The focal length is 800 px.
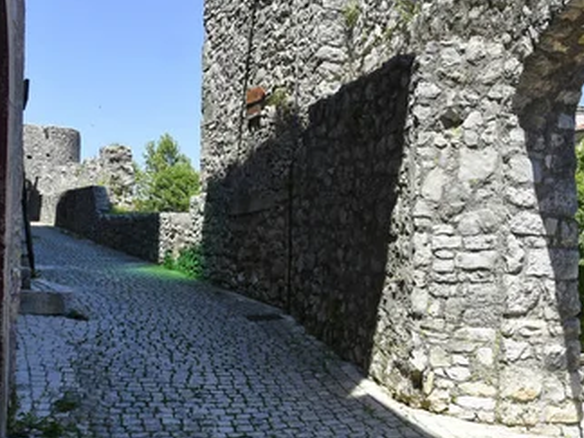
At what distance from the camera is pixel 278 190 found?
977 cm

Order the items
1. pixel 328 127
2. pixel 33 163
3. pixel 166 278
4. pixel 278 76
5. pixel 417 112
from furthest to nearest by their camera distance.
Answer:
pixel 33 163 > pixel 166 278 > pixel 278 76 > pixel 328 127 > pixel 417 112

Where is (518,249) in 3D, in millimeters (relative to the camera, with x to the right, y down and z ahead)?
(1681, 227, 5837)

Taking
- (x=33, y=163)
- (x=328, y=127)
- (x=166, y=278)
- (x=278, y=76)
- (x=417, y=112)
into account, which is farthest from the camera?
(x=33, y=163)

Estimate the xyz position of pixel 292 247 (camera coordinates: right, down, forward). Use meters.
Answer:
(0.02, 0.34, 9.29)

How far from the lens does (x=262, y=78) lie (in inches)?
420

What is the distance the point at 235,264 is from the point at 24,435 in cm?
636

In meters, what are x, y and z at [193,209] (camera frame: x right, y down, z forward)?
(-1.62, -0.15, 13.39)

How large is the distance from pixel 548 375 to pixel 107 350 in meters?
3.91

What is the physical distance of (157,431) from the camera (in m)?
5.25

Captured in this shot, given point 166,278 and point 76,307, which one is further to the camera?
point 166,278

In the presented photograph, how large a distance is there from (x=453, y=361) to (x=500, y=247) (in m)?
0.92

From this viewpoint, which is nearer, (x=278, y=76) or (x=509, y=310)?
(x=509, y=310)

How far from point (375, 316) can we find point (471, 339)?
1195 millimetres

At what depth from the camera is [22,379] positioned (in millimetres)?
6181

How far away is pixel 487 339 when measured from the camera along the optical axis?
5.82 m

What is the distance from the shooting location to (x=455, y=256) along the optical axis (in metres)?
5.96

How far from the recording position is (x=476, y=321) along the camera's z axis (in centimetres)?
585

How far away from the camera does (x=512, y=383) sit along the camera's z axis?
573 cm

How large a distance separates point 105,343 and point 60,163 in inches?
978

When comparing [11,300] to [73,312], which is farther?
[73,312]

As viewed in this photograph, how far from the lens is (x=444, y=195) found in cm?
604

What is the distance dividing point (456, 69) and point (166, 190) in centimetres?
3071
